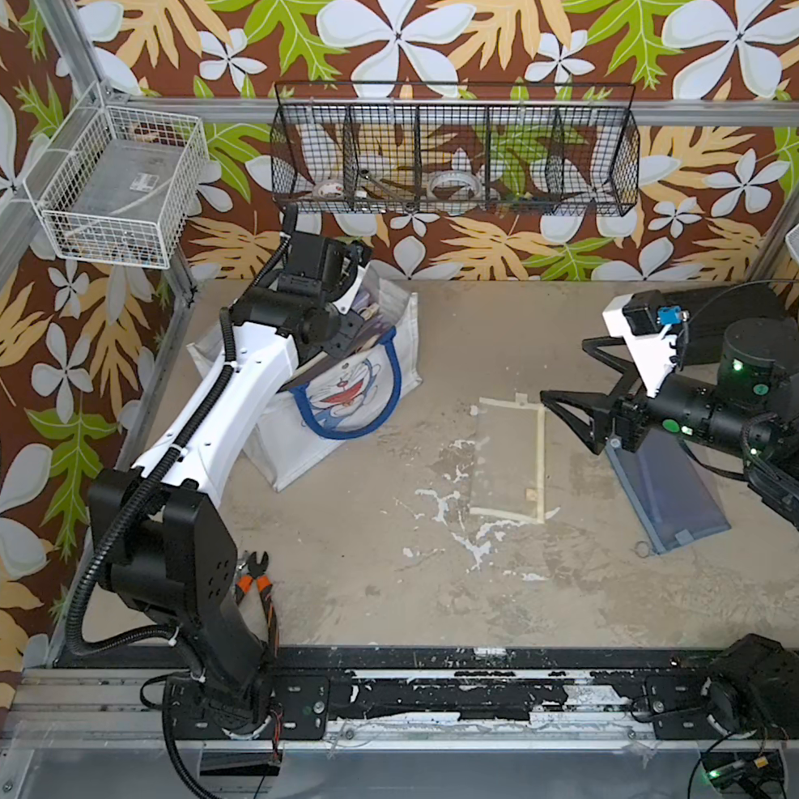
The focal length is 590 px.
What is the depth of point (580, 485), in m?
0.96
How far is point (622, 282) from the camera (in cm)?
125.8
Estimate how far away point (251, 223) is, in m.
1.15
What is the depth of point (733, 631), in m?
0.82
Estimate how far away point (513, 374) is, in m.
1.10
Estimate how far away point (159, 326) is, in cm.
118.6
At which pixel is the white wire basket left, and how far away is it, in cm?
(123, 178), 88.1 cm
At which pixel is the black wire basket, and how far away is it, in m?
(351, 146), 0.986 m
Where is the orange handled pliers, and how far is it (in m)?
(256, 565), 0.872 m
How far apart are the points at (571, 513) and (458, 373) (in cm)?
31.7
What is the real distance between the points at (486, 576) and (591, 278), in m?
0.68
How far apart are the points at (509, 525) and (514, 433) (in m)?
0.16
